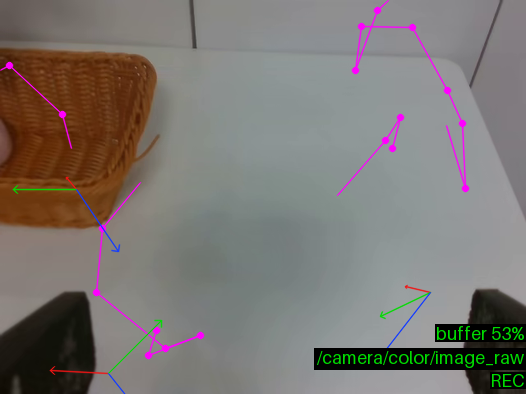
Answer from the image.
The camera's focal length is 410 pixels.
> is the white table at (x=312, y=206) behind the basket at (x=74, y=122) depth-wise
No.
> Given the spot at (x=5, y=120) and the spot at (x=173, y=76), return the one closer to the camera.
Pretty sure it's the spot at (x=5, y=120).
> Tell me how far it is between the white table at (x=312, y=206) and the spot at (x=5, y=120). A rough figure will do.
Close to 412 millimetres.
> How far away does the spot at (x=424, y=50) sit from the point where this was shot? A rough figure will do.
663 millimetres.
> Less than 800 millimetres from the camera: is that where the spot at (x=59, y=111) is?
Yes.
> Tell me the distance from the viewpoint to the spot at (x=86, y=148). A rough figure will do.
Maybe 515 millimetres.
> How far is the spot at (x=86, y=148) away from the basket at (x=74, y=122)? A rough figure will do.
Just about 45 millimetres.
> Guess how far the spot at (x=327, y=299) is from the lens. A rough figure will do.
Looks like 377 millimetres.
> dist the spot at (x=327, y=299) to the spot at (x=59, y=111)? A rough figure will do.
About 404 millimetres apart.
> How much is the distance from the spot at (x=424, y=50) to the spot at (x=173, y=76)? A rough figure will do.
roughly 400 millimetres
